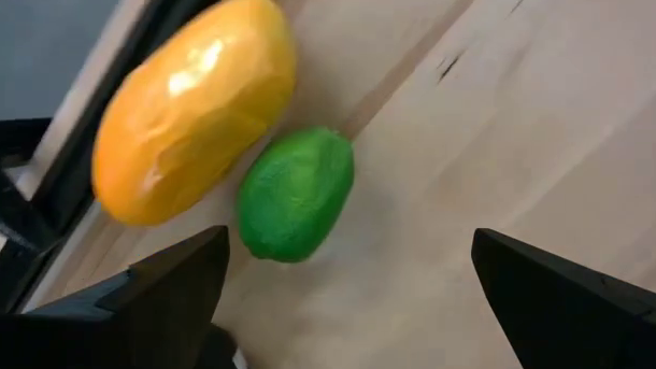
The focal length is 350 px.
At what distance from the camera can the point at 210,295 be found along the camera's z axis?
0.092 metres

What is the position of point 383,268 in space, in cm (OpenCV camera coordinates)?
(3.0, 4.6, 19.0)

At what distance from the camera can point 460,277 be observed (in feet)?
0.605

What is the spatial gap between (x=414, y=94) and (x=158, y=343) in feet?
0.486

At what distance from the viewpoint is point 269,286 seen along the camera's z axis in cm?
20.3

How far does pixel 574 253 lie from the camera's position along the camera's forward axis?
173 mm

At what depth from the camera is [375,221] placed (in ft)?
0.610

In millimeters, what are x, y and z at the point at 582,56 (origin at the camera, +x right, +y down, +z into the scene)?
(115, -58, 156)

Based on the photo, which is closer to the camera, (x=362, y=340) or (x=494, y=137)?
(x=494, y=137)

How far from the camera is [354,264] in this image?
7.58 inches

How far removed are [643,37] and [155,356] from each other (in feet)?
0.706

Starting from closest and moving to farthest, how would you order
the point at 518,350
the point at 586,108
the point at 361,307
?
1. the point at 518,350
2. the point at 586,108
3. the point at 361,307

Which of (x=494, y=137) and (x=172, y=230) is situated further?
(x=172, y=230)

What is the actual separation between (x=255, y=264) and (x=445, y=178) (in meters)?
0.116

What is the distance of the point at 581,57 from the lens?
0.156m

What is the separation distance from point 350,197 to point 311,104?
5.2 cm

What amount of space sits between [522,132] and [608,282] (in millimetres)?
110

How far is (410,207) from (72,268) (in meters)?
0.215

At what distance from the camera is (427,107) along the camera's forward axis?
17.1 cm

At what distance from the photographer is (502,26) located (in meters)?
0.159

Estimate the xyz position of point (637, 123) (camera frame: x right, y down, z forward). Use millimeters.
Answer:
(142, -28, 158)

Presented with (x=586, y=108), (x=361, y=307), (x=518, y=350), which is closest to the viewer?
(x=518, y=350)
